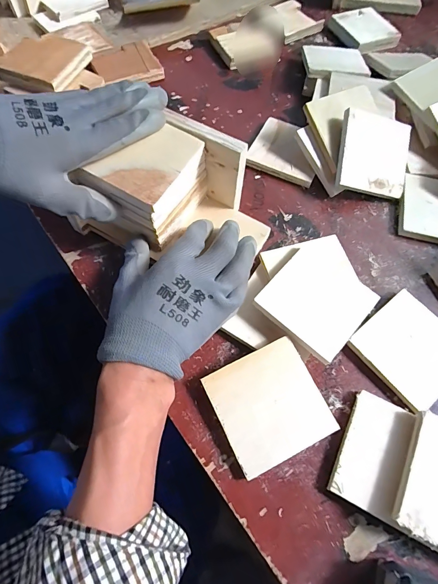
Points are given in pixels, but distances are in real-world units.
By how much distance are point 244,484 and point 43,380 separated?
1.111 feet

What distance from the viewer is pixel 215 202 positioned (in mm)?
380

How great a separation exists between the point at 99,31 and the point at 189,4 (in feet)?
0.511

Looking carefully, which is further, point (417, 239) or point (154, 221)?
point (417, 239)

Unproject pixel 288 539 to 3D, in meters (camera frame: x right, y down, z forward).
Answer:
(0.056, 0.198, 0.260)

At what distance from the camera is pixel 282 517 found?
10.47 inches

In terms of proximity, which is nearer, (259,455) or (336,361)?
(259,455)

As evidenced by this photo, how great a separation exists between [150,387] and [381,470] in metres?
0.204

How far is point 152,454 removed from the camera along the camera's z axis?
0.252m

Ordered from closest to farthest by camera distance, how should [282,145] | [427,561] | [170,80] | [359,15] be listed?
1. [427,561]
2. [282,145]
3. [170,80]
4. [359,15]

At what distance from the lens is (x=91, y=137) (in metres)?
0.277

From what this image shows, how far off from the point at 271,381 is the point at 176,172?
8.13 inches

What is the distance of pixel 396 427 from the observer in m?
0.285

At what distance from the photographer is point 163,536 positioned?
0.774 feet

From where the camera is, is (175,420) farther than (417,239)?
No

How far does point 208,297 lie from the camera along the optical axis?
0.288 m

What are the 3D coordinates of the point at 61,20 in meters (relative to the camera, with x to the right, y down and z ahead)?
(-0.253, -0.436, 0.522)

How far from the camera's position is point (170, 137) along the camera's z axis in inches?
12.40

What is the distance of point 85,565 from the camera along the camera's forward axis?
0.640 feet

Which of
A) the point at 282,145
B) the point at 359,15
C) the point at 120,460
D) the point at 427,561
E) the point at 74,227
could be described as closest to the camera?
the point at 120,460

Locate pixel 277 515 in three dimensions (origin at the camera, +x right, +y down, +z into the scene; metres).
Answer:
(0.048, 0.183, 0.266)

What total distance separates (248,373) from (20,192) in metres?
0.241

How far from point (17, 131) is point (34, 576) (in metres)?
0.304
